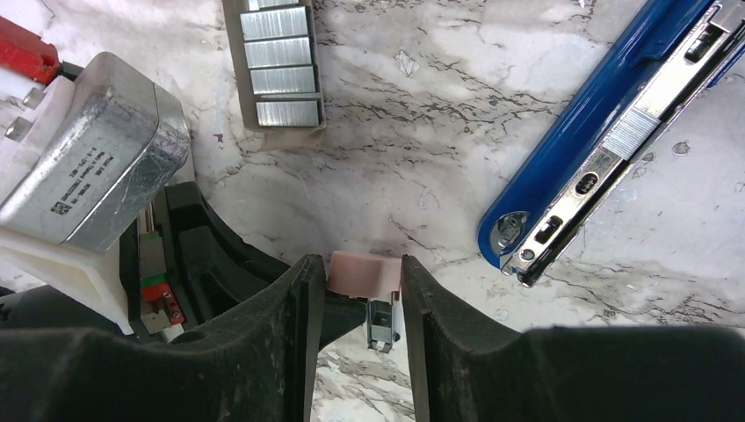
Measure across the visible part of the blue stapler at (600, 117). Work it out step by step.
True size ≈ 3.6 cm
Endpoints: (576, 95), (642, 155)
Size in the image = √((642 - 576)² + (155 - 95)²) = 89 px
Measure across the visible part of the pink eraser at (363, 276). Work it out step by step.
True size ≈ 1.9 cm
Endpoints: (362, 297), (366, 254)
Size in the image = √((366 - 362)² + (297 - 254)²) = 43 px
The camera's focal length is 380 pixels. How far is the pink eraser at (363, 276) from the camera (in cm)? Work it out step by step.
Depth = focal length · true size / size in the image = 380 · 1.9 / 43 = 16.8 cm
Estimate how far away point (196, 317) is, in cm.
13.5
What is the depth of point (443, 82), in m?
0.172
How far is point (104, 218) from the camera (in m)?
0.093
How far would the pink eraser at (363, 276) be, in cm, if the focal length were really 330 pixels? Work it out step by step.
Depth = focal length · true size / size in the image = 330 · 1.9 / 43 = 14.6 cm
